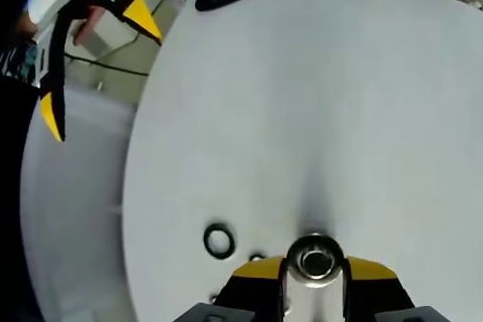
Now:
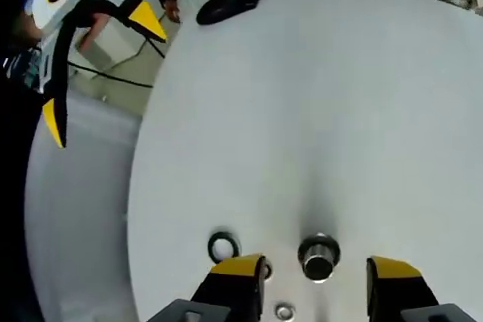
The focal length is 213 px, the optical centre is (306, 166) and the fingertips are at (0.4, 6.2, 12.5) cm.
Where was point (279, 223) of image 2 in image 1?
[275, 216]
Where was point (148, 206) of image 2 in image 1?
[143, 197]
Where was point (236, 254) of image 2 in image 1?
[232, 246]
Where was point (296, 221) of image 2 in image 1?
[292, 215]
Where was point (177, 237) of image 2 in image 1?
[173, 229]
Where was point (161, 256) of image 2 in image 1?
[158, 249]
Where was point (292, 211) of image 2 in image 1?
[288, 204]
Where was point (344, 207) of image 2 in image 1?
[342, 202]
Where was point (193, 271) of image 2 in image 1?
[190, 264]
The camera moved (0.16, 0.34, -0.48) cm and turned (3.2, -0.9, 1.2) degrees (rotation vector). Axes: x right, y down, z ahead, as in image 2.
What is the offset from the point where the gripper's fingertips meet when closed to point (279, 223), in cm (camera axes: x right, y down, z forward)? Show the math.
Same point in image 1: (275, 216)
Lens distortion: small
Without the rotation = (275, 216) rotated by (-3.2, 0.9, -1.2) degrees = (279, 229)
Parallax in y = 229 − 223 = 6 px, too small to triangulate
Depth ≈ 18.4 cm
Right of the camera ≈ -2.4 cm
Down from the camera ≈ 5.1 cm
From the fingertips = (right, down, depth) − fingertips = (-2.4, 5.1, 18.4) − (0.4, 6.2, 12.5) = (-2.8, -1.1, 5.9) cm
Between the fingers? no
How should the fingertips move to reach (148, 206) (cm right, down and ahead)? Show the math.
Same point in image 1: (143, 197)
Lens distortion: too large to triangulate
Depth ≈ 19.5 cm
Right of the camera ≈ -18.4 cm
Down from the camera ≈ 4.7 cm
From the fingertips = (right, down, depth) − fingertips = (-18.4, 4.7, 19.5) − (0.4, 6.2, 12.5) = (-18.8, -1.5, 7.0) cm
Between the fingers? no
